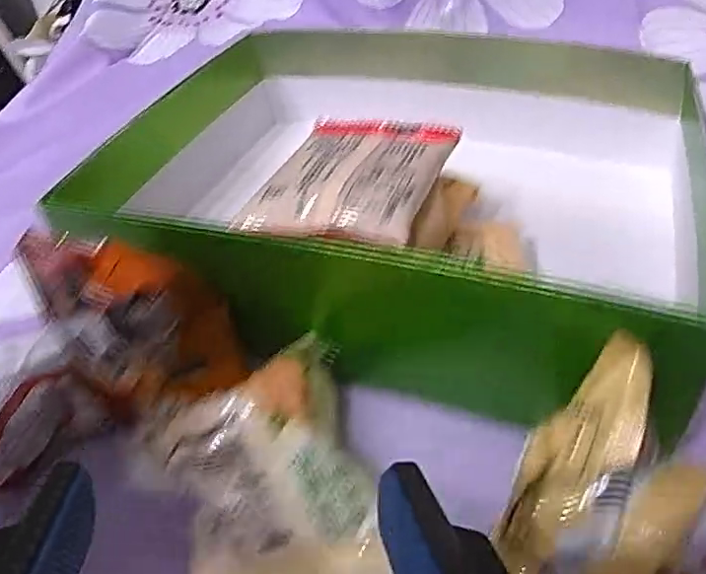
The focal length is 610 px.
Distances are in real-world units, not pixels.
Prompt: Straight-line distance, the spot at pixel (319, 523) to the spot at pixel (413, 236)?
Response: 0.110 meters

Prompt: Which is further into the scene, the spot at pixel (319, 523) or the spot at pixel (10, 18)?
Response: The spot at pixel (10, 18)

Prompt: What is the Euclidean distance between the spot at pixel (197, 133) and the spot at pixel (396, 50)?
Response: 0.129 meters

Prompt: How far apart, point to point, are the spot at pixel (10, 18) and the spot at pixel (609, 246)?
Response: 1.595 meters

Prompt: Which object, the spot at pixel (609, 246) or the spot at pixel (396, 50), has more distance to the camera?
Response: The spot at pixel (396, 50)

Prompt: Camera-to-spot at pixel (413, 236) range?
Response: 0.227 meters

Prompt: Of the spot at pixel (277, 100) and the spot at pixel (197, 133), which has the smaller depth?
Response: The spot at pixel (197, 133)

